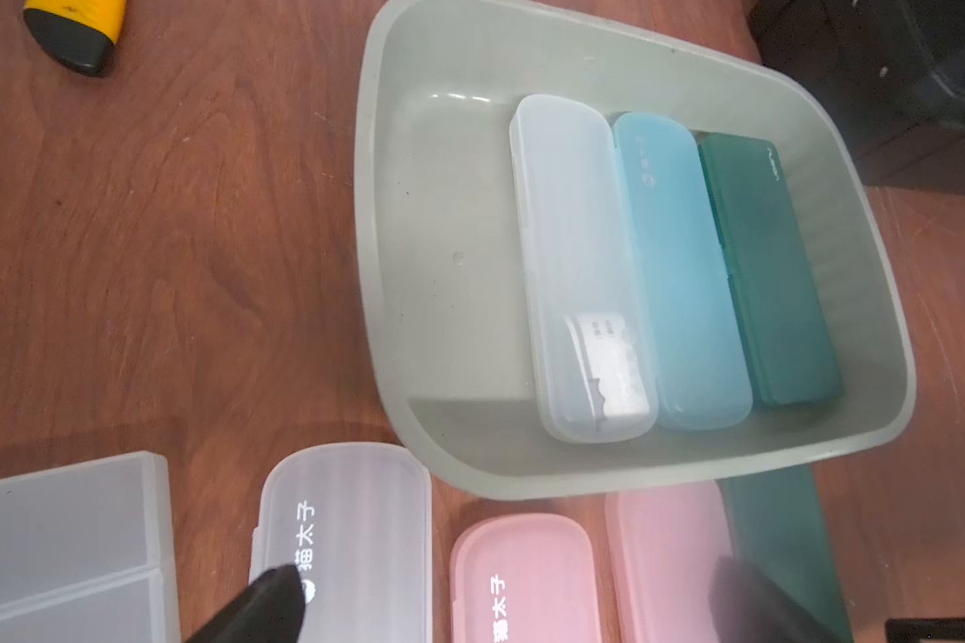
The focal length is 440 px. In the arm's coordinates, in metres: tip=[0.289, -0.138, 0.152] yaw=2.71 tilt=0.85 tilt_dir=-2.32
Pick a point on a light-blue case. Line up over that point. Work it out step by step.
Light-blue case: pixel (699, 361)
Where the gripper would land: (420, 527)
Gap right in the picture ≈ 0.172 m
Gap up in the picture ≈ 0.089 m
Picture right, in the arm's axes = (cos(yaw), sin(yaw)) = (cos(2.71), sin(2.71)) = (-0.908, 0.418)
Picture up, in the arm's axes = (-sin(yaw), cos(yaw)) = (-0.418, -0.908)
Move = gap right × picture right + gap up × picture up = 0.172 × (-0.908, 0.418) + 0.089 × (-0.418, -0.908) = (-0.193, -0.009) m
Goal = tip + move = (0.289, -0.138) + (-0.193, -0.009) = (0.096, -0.147) m
Distance to move = √((-0.193)² + (-0.009)²) = 0.193 m
Lined up already (within 0.02 m)? 0.193 ≥ 0.02, so no
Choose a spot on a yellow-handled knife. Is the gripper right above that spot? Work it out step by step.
Yellow-handled knife: pixel (74, 7)
Where the gripper would land: (420, 527)
Gap right in the picture ≈ -0.186 m
Gap up in the picture ≈ 0.227 m
Picture right, in the arm's axes = (cos(yaw), sin(yaw)) = (cos(2.71), sin(2.71)) = (-0.908, 0.418)
Picture up, in the arm's axes = (-sin(yaw), cos(yaw)) = (-0.418, -0.908)
Move = gap right × picture right + gap up × picture up = -0.186 × (-0.908, 0.418) + 0.227 × (-0.418, -0.908) = (0.074, -0.284) m
Goal = tip + move = (0.289, -0.138) + (0.074, -0.284) = (0.363, -0.422) m
Distance to move = √(0.074² + (-0.284)²) = 0.293 m
Lined up (within 0.02 m)? 0.293 ≥ 0.02, so no
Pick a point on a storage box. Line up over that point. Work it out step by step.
Storage box: pixel (465, 48)
Where the gripper would land: (420, 527)
Gap right in the picture ≈ 0.005 m
Gap up in the picture ≈ 0.251 m
Picture right, in the arm's axes = (cos(yaw), sin(yaw)) = (cos(2.71), sin(2.71)) = (-0.908, 0.418)
Picture up, in the arm's axes = (-sin(yaw), cos(yaw)) = (-0.418, -0.908)
Move = gap right × picture right + gap up × picture up = 0.005 × (-0.908, 0.418) + 0.251 × (-0.418, -0.908) = (-0.109, -0.226) m
Goal = tip + move = (0.289, -0.138) + (-0.109, -0.226) = (0.180, -0.364) m
Distance to move = √((-0.109)² + (-0.226)²) = 0.251 m
Lined up already (within 0.02 m)? 0.251 ≥ 0.02, so no
